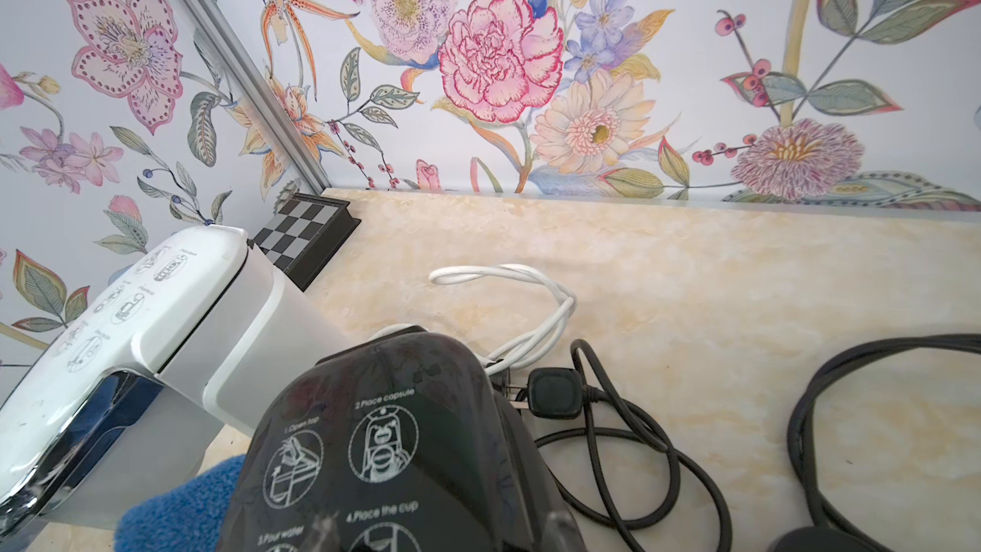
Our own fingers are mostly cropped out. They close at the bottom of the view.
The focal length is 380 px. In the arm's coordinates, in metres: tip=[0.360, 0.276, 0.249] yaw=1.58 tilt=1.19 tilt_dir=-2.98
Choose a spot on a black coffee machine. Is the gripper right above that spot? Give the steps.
Black coffee machine: at (389, 473)
Going straight down, the gripper lands at: (441, 545)
Error right in the picture ~ -0.012 m
Error up in the picture ~ 0.015 m
Picture right, in the arm's axes = (cos(yaw), sin(yaw)) = (cos(1.58), sin(1.58)) = (-0.009, 1.000)
Picture up, in the arm's axes = (-sin(yaw), cos(yaw)) = (-1.000, -0.009)
Move = error right * picture right + error up * picture up = -0.012 * (-0.009, 1.000) + 0.015 * (-1.000, -0.009) = (-0.015, -0.012) m
New position = tip + move = (0.360, 0.276) + (-0.015, -0.012) = (0.345, 0.264) m
Distance to move = sqrt((-0.015)**2 + (-0.012)**2) = 0.019 m
Lined up (within 0.02 m)? 0.019 < 0.02, so yes
